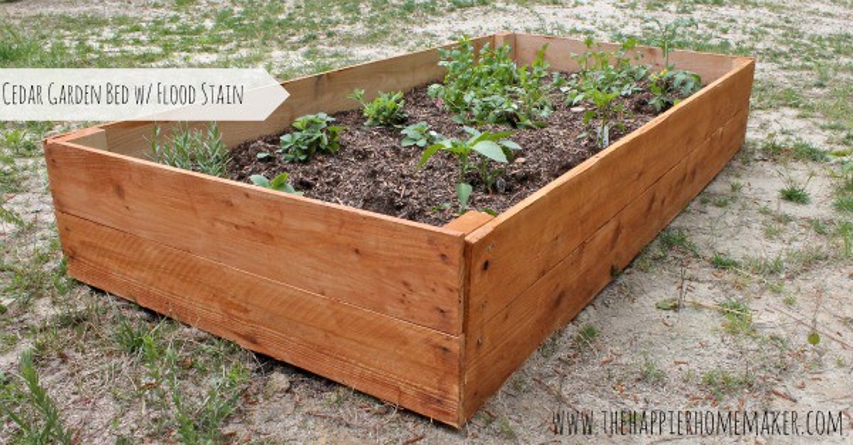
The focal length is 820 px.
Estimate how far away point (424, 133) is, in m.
3.49
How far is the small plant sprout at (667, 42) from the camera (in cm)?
471.3
